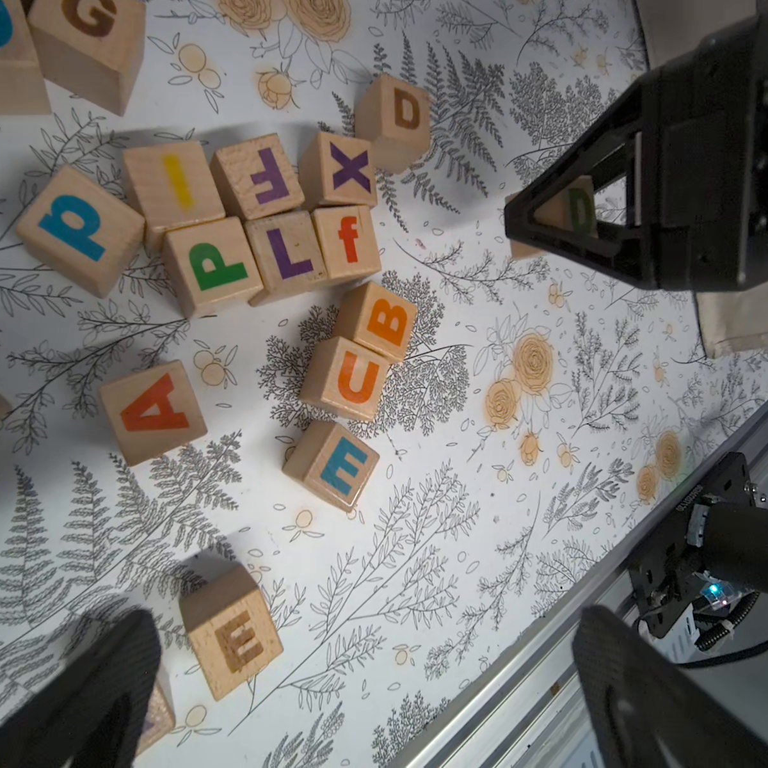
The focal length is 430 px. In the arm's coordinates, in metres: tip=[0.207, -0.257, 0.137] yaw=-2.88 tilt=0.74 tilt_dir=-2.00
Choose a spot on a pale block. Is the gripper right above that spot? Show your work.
Pale block: pixel (225, 612)
Where the gripper would land: (231, 518)
Gap right in the picture ≈ -0.008 m
Gap up in the picture ≈ -0.027 m
Picture right, in the arm's axes = (cos(yaw), sin(yaw)) = (cos(-2.88), sin(-2.88)) = (-0.966, -0.259)
Picture up, in the arm's axes = (-sin(yaw), cos(yaw)) = (0.259, -0.966)
Move = gap right × picture right + gap up × picture up = -0.008 × (-0.966, -0.259) + (-0.027) × (0.259, -0.966) = (0.001, 0.028) m
Goal = tip + move = (0.207, -0.257) + (0.001, 0.028) = (0.208, -0.229) m
Length of the move = √(0.001² + 0.028²) = 0.028 m
Lined up (within 0.02 m)? 0.028 ≥ 0.02, so no
